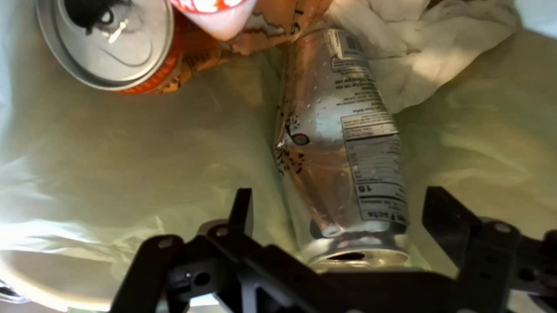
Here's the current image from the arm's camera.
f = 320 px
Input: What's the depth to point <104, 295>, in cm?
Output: 13.7 cm
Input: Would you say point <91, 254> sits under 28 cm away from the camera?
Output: yes
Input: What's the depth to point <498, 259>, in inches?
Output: 3.6 in
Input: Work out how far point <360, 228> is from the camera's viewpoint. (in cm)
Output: 15.3 cm
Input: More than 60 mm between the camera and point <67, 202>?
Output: yes
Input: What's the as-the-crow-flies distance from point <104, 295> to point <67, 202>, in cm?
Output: 4.3 cm
